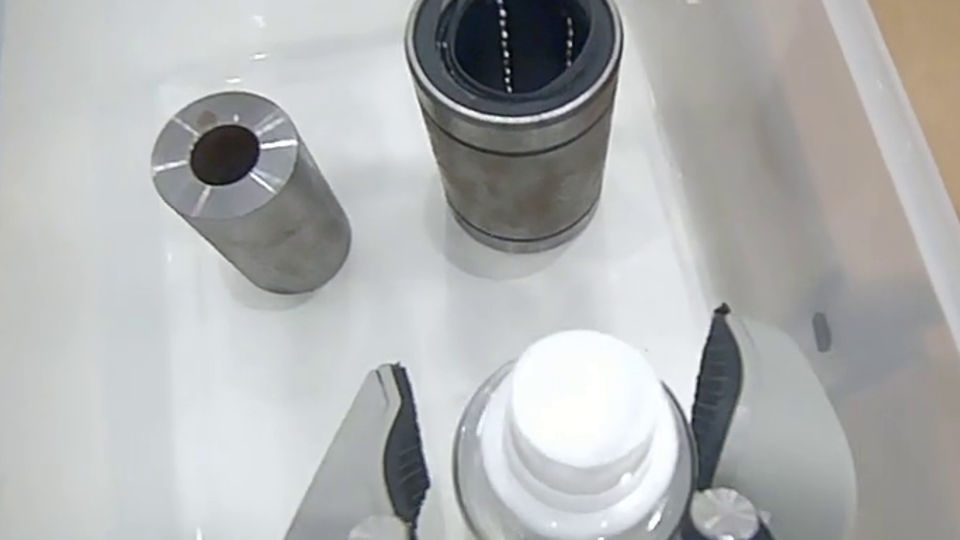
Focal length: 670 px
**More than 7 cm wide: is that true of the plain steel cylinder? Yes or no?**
No

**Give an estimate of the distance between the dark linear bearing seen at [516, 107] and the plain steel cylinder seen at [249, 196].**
7.2 cm

